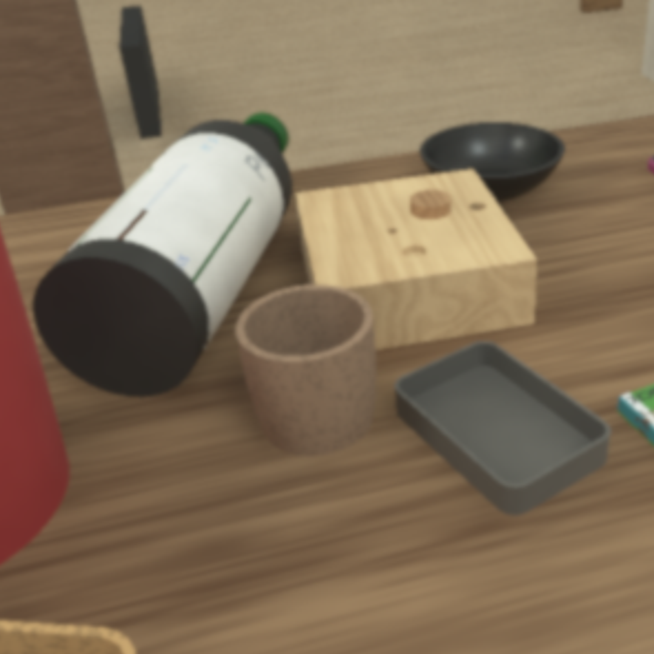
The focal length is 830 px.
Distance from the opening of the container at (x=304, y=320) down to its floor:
4.5 cm
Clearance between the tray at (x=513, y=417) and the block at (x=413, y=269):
2.5 cm
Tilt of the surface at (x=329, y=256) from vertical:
90 deg
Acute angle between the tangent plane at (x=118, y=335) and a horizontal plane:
90 deg
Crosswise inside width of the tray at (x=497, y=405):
4.7 cm
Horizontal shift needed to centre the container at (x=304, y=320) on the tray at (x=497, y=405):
7.2 cm
